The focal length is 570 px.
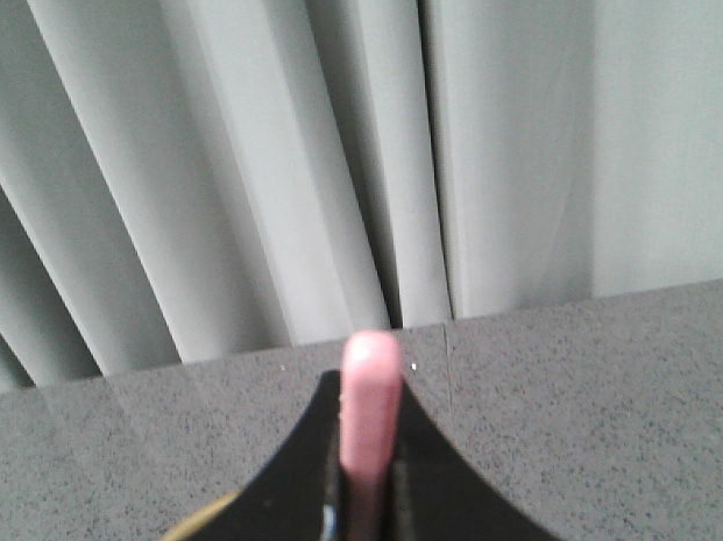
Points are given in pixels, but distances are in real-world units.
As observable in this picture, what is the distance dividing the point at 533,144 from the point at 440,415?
203mm

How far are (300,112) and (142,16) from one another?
0.124 meters

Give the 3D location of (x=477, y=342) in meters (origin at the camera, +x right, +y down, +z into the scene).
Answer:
(0.088, 0.054, 0.436)

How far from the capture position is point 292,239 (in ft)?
1.489

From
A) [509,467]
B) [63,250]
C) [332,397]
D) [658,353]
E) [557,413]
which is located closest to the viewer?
[332,397]

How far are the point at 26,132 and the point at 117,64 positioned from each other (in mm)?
97

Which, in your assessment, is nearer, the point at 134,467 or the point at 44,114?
the point at 134,467

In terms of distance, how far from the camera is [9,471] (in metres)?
0.428

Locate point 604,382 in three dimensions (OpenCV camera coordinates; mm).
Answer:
(156, 71, 372)

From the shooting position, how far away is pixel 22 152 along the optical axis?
1.420 feet

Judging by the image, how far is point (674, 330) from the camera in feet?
1.310

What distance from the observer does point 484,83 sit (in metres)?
0.380

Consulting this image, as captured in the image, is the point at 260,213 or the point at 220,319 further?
the point at 220,319

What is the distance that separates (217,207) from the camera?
0.474 metres

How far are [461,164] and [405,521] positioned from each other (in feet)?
1.169

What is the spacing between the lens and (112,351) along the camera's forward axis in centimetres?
52.2

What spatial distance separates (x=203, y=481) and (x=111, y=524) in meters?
0.059

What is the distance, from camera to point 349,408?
3.12 inches

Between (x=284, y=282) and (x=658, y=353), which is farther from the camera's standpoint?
(x=284, y=282)

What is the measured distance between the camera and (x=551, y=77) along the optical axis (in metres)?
0.399

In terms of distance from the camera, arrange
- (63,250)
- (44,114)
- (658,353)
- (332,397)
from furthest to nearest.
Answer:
(63,250) → (44,114) → (658,353) → (332,397)

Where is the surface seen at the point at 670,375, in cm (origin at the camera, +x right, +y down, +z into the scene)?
(19.3, 6.5, 36.5)

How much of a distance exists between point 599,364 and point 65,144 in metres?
0.422
